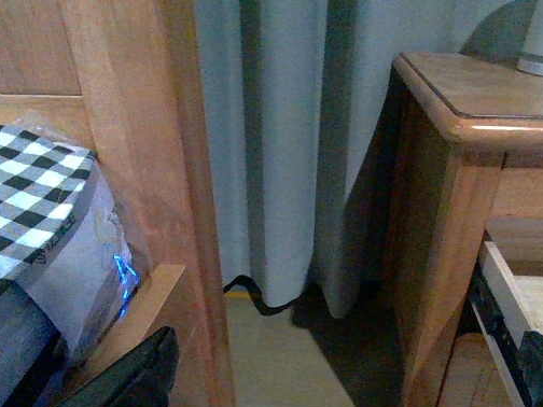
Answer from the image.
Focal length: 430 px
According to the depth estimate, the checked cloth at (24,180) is 9.3 inches from the camera.
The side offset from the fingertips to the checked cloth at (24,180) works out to 6.5 inches to the left.
